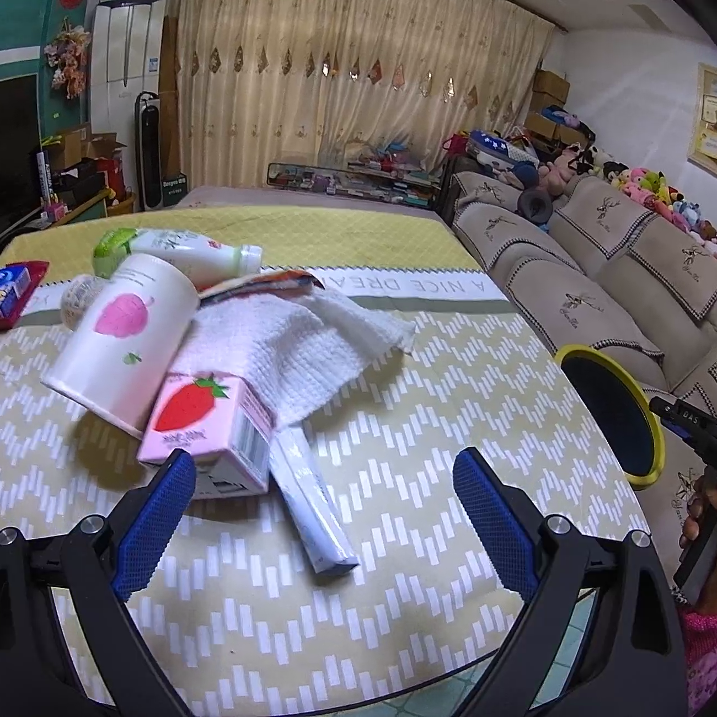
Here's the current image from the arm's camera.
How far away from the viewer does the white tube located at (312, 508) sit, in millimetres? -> 136mm, roughly.
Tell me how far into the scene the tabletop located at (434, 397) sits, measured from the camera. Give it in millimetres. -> 230mm, roughly.
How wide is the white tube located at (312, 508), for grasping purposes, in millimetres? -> roughly 20mm
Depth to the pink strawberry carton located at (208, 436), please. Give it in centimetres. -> About 13cm from the camera.
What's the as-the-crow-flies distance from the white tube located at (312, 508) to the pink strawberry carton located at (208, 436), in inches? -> Close to 2in.
